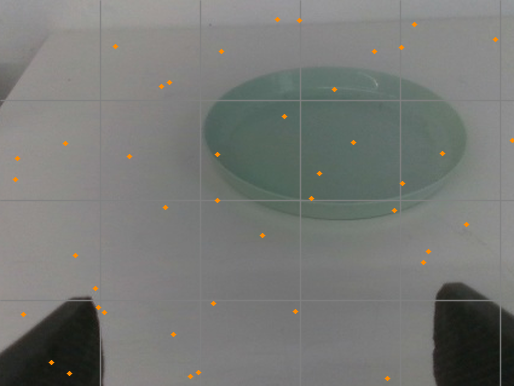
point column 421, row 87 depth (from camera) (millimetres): 441
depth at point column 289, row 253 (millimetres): 323
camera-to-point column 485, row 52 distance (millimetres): 537
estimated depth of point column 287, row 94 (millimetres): 468
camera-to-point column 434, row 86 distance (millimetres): 485
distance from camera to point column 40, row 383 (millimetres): 89
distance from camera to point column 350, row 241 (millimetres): 330
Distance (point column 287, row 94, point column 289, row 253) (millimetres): 188
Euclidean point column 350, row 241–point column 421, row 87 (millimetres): 176
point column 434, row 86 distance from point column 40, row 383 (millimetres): 458
